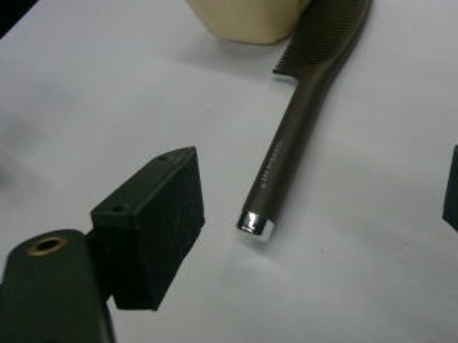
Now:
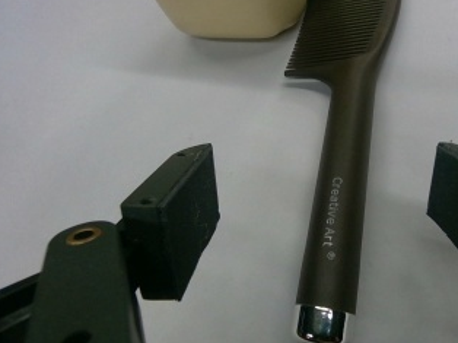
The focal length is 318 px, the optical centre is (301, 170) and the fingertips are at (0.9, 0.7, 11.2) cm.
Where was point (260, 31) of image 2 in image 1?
[262, 38]
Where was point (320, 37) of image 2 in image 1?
[301, 46]
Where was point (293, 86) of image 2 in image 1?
[279, 81]
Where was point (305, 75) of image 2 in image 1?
[286, 73]
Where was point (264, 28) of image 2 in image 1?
[265, 36]
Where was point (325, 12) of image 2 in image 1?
[309, 27]
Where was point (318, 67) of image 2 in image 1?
[294, 69]
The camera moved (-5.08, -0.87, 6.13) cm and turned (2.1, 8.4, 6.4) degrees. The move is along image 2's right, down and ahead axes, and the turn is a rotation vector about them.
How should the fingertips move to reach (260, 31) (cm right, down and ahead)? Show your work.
In image 1: (262, 38)
Lens distortion: small
With the camera's turn undone = (262, 38) rotated by (-2.1, -8.4, -6.4) degrees = (200, 55)
Disparity in x = 200 - 260 = -60 px
Pixels from centre = 200 - 301 = -101 px
Depth = (focal length * move right - pixels from centre * move ahead) / disparity = (318 * (-5.08) - (-101) * 6.13) / (-60) = (-1615.44 - (-619.13)) / (-60) = -996.31 / (-60) = 16.6 cm
Right of the camera = (x - centre x) * depth / focal length = (260 - 301) * 16.6 / 318 = -2.1 cm
Down from the camera = (y - centre y) * depth / focal length = (31 - 170) * 16.6 / 318 = -7.3 cm
Offset = (right, down, depth) - fingertips = (-2.1, -7.3, 16.6) - (0.9, 0.7, 11.2) = (-3.0, -8.0, 5.4) cm
Between the fingers? no
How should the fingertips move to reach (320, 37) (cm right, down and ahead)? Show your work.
In image 1: (301, 46)
Lens distortion: small
With the camera's turn undone = (301, 46) rotated by (-2.1, -8.4, -6.4) degrees = (241, 61)
Disparity in x = 241 - 320 = -79 px
Pixels from centre = 241 - 301 = -60 px
Depth = (focal length * move right - pixels from centre * move ahead) / disparity = (318 * (-5.08) - (-60) * 6.13) / (-79) = (-1615.44 - (-367.8)) / (-79) = -1247.64 / (-79) = 15.8 cm
Right of the camera = (x - centre x) * depth / focal length = (320 - 301) * 15.8 / 318 = 0.9 cm
Down from the camera = (y - centre y) * depth / focal length = (37 - 170) * 15.8 / 318 = -6.6 cm
Offset = (right, down, depth) - fingertips = (0.9, -6.6, 15.8) - (0.9, 0.7, 11.2) = (0.0, -7.3, 4.6) cm
Between the fingers? no
